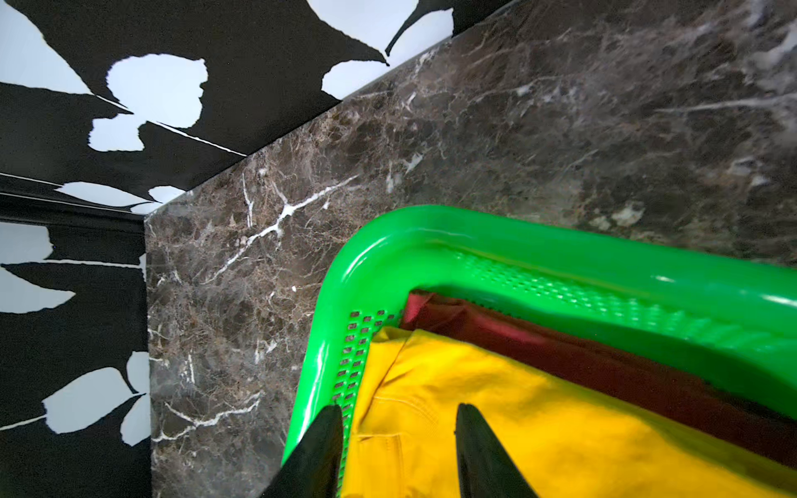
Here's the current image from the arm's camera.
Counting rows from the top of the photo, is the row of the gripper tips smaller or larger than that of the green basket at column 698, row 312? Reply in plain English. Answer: The row number is larger for the gripper tips.
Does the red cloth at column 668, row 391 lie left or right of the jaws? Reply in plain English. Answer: With respect to the fingers, the red cloth is located on the right.
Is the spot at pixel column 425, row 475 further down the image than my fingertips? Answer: Yes.
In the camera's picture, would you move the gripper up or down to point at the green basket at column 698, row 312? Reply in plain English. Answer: As shown by the wrist cam, the gripper reaches the green basket in aim by moving up.
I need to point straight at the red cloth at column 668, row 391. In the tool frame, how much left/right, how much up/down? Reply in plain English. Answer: Aligning the claw with the red cloth at column 668, row 391 in the end effector's frame takes 14.4 cm to the right and 3.9 cm down.
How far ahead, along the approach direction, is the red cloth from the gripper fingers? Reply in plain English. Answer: The remaining forward travel before the fingers are even with the red cloth is 4.1 cm.
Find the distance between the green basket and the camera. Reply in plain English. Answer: From where the picture was taken, the green basket is about 9.4 cm away.
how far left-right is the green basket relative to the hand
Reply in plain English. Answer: Compared with the fingertips, the green basket sits off to the side by 10.2 cm to the right.
